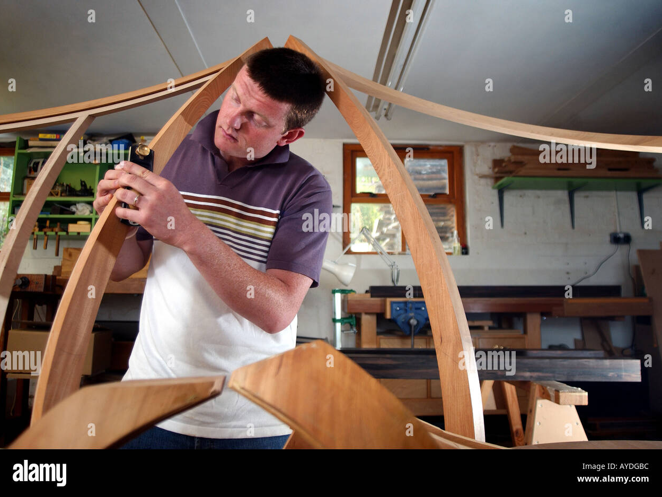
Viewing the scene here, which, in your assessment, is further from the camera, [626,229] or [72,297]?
[626,229]

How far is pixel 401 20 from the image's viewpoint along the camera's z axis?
2598mm

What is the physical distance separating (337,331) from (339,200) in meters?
1.63

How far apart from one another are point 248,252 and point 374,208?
3.57 meters

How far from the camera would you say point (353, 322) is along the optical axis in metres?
3.41

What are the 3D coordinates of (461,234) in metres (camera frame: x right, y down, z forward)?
(1.52, -0.17, 4.50)

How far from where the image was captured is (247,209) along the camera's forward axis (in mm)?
1012

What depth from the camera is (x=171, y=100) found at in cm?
372

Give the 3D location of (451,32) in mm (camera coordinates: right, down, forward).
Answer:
(849, -1526, 2727)

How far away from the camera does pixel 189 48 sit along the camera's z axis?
2.94m

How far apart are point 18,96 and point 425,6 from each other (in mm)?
3679

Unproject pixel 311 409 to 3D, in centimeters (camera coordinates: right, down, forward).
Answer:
(-2, 15, 36)

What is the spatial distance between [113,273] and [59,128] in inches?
160

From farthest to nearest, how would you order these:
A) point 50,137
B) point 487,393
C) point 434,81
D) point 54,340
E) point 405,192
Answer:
point 50,137
point 434,81
point 487,393
point 405,192
point 54,340

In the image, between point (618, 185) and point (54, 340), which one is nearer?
point (54, 340)

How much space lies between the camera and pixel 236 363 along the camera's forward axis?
0.93 m

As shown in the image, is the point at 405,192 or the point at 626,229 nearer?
the point at 405,192

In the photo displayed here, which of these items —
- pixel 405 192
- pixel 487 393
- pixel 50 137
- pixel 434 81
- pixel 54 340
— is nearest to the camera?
pixel 54 340

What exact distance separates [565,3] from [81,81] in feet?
12.3

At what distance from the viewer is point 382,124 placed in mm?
4149

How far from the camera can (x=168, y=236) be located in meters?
0.69

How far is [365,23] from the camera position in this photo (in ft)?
8.71
